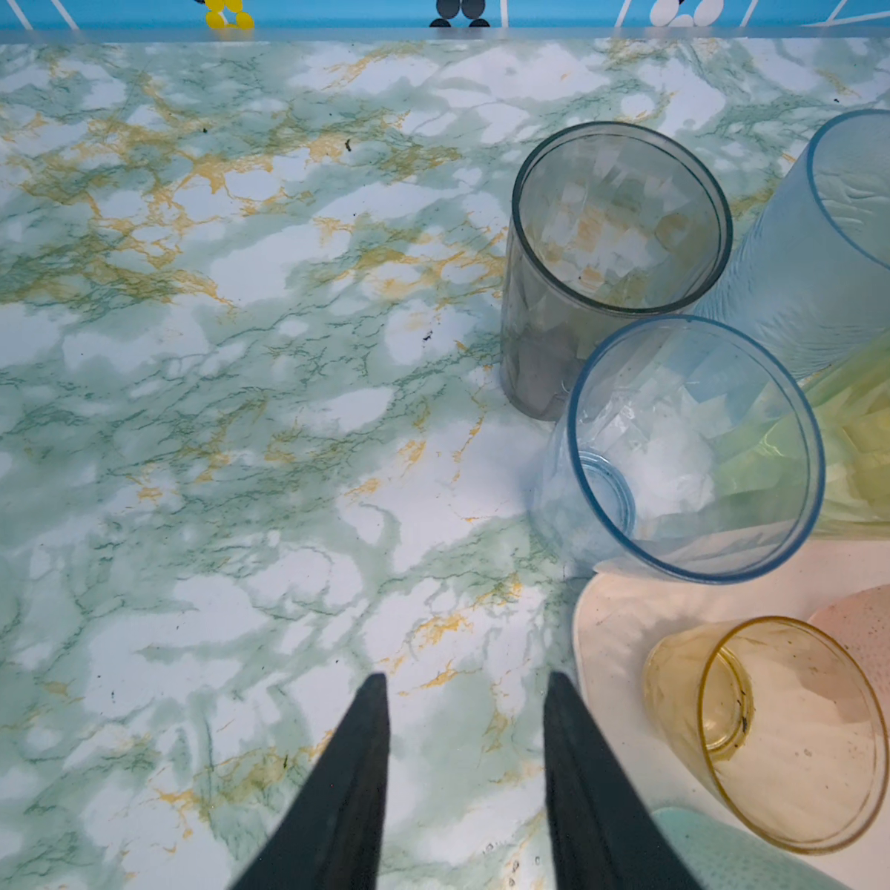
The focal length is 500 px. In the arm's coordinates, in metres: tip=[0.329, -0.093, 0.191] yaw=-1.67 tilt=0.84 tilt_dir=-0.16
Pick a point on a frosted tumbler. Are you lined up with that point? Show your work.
Frosted tumbler: pixel (885, 220)
Where the gripper would land if lowered vertically: (436, 652)
Error right in the image: about 0.209 m
Error up in the image: about 0.178 m
Image right, in the arm's axes = (cos(yaw), sin(yaw)) = (cos(-1.67), sin(-1.67)) = (-0.099, -0.995)
Image up, in the arm's axes = (-sin(yaw), cos(yaw)) = (0.995, -0.099)
Move = error right * image right + error up * image up = 0.209 * (-0.099, -0.995) + 0.178 * (0.995, -0.099) = (0.156, -0.226) m
Target = tip + move = (0.329, -0.093) + (0.156, -0.226) = (0.485, -0.319) m
Length of the move = sqrt(0.156^2 + (-0.226)^2) = 0.275 m
Lined up (within 0.02 m)? 0.275 >= 0.02, so no
